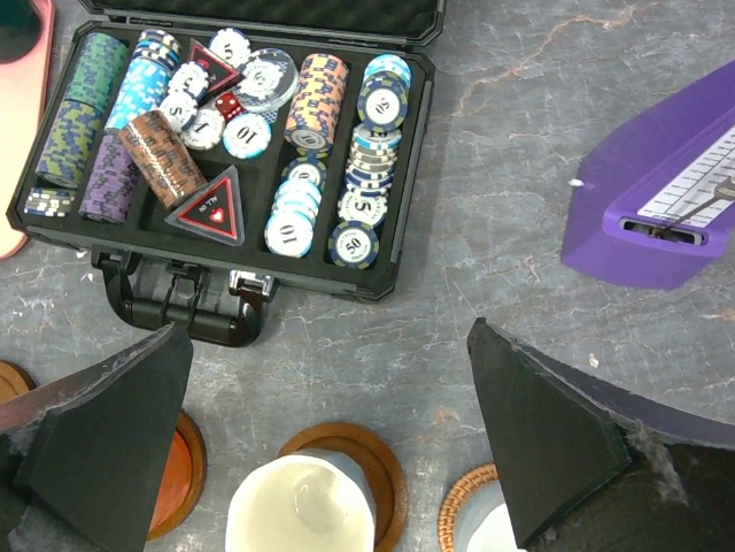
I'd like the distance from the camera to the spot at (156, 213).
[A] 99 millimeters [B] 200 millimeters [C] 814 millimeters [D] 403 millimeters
D
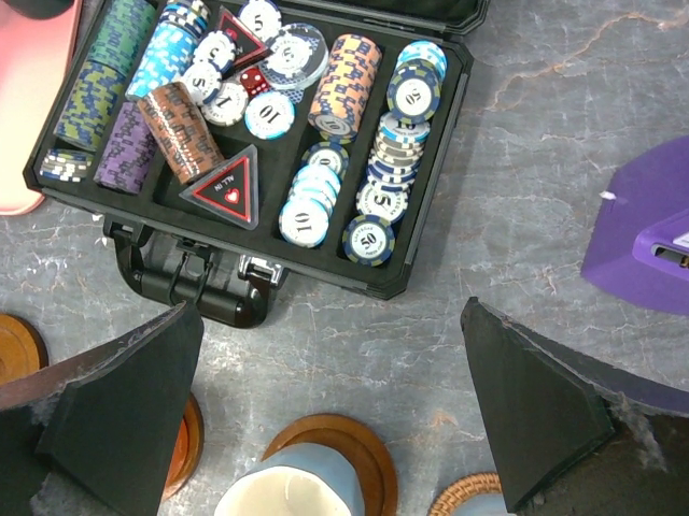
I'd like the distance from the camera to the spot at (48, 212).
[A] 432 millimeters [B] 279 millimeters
A
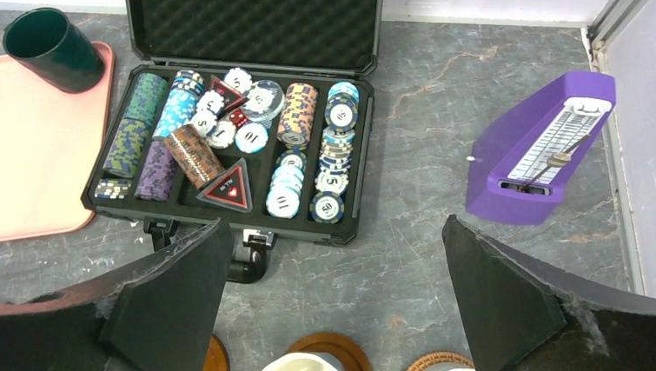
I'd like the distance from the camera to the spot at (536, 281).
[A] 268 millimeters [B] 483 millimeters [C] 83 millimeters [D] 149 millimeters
C
